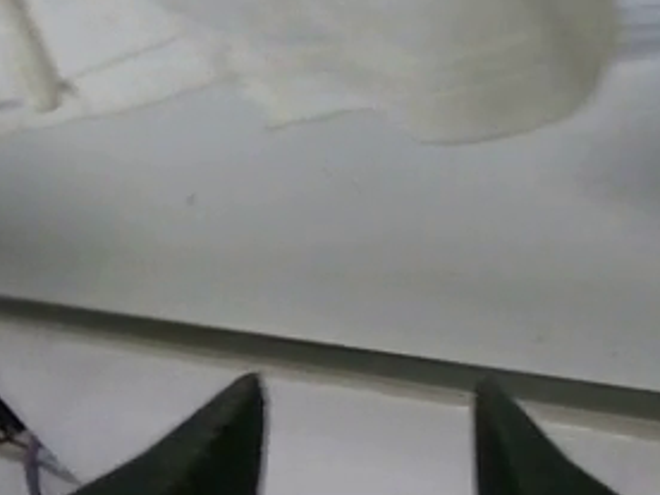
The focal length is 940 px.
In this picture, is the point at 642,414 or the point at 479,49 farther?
the point at 642,414

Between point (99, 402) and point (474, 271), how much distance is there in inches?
9.16

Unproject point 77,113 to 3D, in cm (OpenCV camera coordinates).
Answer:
(-7.2, -3.9, 27.9)

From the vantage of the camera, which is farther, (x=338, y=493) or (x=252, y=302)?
(x=338, y=493)

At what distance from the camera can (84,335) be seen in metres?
0.370

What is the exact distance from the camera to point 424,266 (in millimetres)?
236

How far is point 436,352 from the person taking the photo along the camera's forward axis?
25.8cm

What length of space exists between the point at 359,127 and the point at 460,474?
118 millimetres

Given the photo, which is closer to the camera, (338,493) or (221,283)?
(221,283)

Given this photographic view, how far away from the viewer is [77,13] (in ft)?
0.812

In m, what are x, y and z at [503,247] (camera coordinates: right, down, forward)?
(0.040, 0.000, 0.215)

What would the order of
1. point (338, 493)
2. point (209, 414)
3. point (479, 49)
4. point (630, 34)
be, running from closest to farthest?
point (209, 414) < point (630, 34) < point (479, 49) < point (338, 493)

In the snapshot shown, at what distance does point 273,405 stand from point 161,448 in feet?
0.668

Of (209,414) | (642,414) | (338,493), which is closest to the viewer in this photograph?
(209,414)

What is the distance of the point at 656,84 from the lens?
16.5 cm

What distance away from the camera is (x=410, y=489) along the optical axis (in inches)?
11.88

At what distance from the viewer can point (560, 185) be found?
193 mm

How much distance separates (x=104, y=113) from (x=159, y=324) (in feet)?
0.326

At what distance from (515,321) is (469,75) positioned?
2.78 inches

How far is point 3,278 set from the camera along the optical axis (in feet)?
1.309

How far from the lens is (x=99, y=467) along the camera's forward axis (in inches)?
18.31

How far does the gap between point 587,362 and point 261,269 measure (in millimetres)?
102

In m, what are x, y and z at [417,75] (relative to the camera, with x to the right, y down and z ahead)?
(0.018, -0.036, 0.195)
